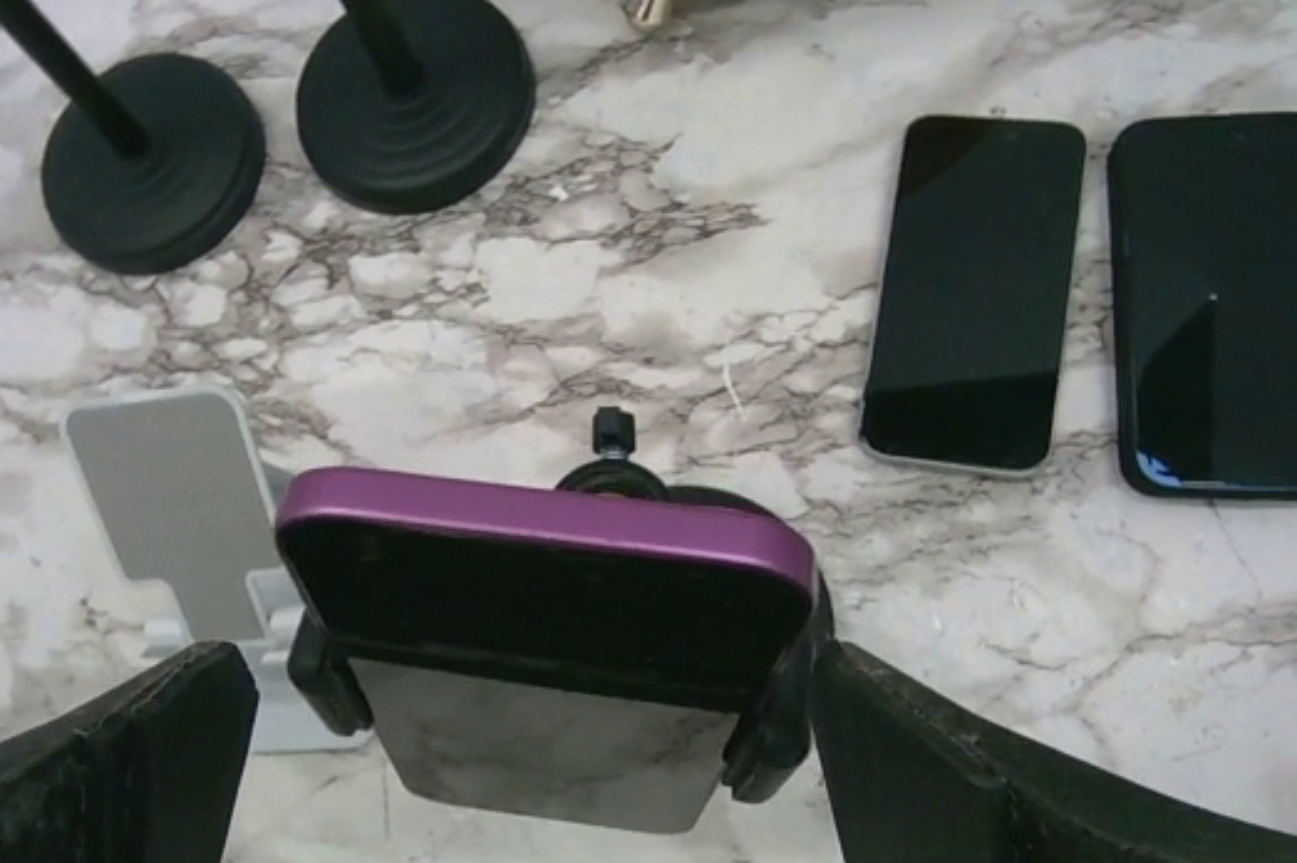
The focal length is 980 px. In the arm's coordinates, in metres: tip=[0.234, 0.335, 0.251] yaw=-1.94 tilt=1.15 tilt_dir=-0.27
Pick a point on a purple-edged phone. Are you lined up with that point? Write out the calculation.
Purple-edged phone: at (551, 655)
Where the gripper would land if it went straight down: (525, 672)
Offset right in the picture ≈ 0.006 m
Offset up in the picture ≈ 0.002 m
Picture right, in the arm's axes = (cos(yaw), sin(yaw)) = (cos(-1.94), sin(-1.94)) = (-0.361, -0.933)
Picture up, in the arm's axes = (-sin(yaw), cos(yaw)) = (0.933, -0.361)
Move = offset right × picture right + offset up × picture up = 0.006 × (-0.361, -0.933) + 0.002 × (0.933, -0.361) = (0.000, -0.006) m
New position = tip + move = (0.234, 0.335) + (0.000, -0.006) = (0.234, 0.329) m
Distance to move = √(0.000² + (-0.006)²) = 0.006 m
Lined up (within 0.02 m)? 0.006 < 0.02, so yes
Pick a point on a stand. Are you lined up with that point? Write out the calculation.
Stand: at (415, 92)
Where the gripper would land if it went straight down: (525, 672)
Offset right in the picture ≈ -0.103 m
Offset up in the picture ≈ 0.288 m
Picture right, in the arm's axes = (cos(yaw), sin(yaw)) = (cos(-1.94), sin(-1.94)) = (-0.361, -0.933)
Picture up, in the arm's axes = (-sin(yaw), cos(yaw)) = (0.933, -0.361)
Move = offset right × picture right + offset up × picture up = -0.103 × (-0.361, -0.933) + 0.288 × (0.933, -0.361) = (0.306, -0.008) m
New position = tip + move = (0.234, 0.335) + (0.306, -0.008) = (0.540, 0.327) m
Distance to move = √(0.306² + (-0.008)²) = 0.306 m
Lined up (within 0.02 m)? 0.306 ≥ 0.02, so no
